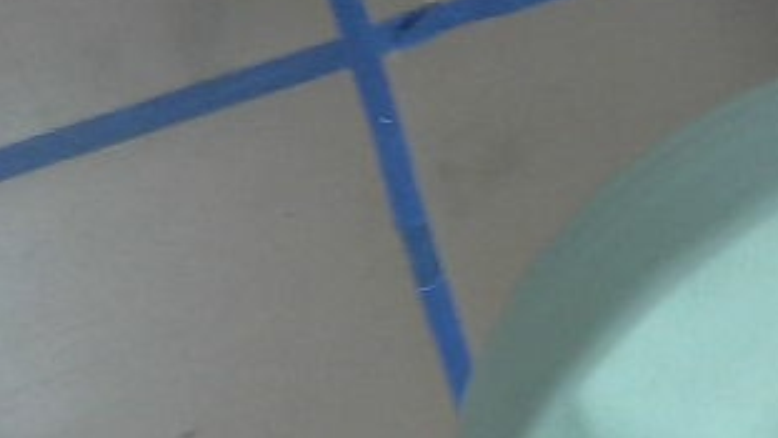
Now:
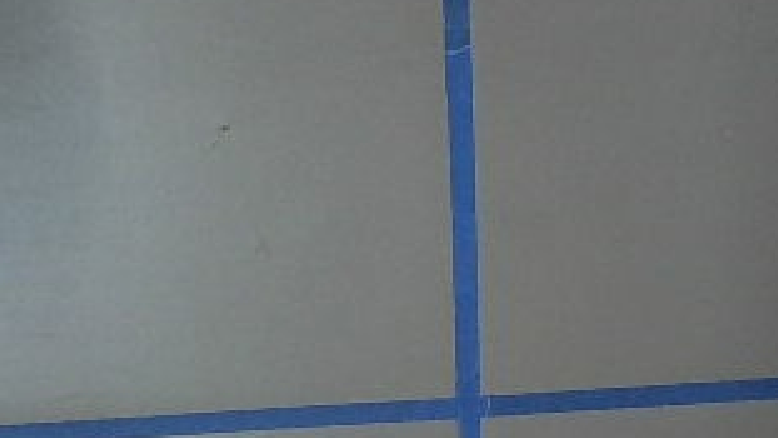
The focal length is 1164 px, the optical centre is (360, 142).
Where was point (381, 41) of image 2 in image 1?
[338, 299]
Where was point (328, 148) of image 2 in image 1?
[308, 425]
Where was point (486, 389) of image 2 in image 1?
out of view
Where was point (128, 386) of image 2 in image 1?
out of view
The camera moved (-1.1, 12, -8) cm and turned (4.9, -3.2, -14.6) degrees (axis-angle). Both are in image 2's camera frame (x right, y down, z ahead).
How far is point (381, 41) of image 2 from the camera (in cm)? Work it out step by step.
In image 1: (338, 299)
Lens distortion: small
Corrected for the turn = (338, 299) rotated by (-4.9, 3.2, 14.6) degrees = (350, 398)
Shift in y = 398 - 41 = 357 px
Pixels from centre = 398 - 142 = 256 px
Depth = (focal length * move down - pixels from centre * move ahead) / shift = (1164 * 12 - 256 * (-8)) / 357 = (13968 - (-2048)) / 357 = 16016 / 357 = 44.9 cm
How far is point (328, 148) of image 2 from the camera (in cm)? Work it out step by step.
In image 1: (308, 425)
Lens distortion: small
Corrected for the turn = (308, 425) rotated by (-4.9, 3.2, 14.6) degrees = (288, 516)
Shift in y = 516 - 148 = 368 px
Pixels from centre = 516 - 142 = 374 px
Depth = (focal length * move down - pixels from centre * move ahead) / shift = (1164 * 12 - 374 * (-8)) / 368 = (13968 - (-2992)) / 368 = 16960 / 368 = 46.1 cm
